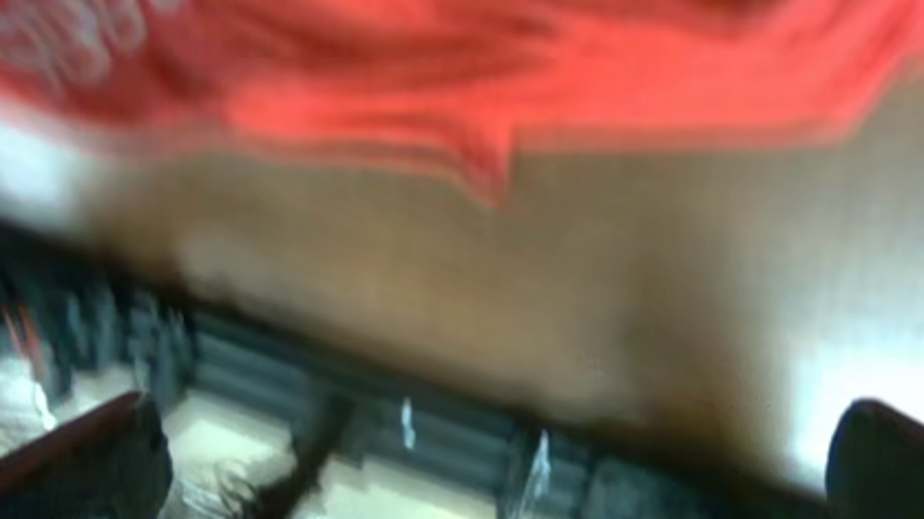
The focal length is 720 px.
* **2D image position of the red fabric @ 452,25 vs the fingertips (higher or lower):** higher
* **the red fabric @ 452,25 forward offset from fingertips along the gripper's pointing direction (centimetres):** 31.3
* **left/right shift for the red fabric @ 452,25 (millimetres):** 27 left
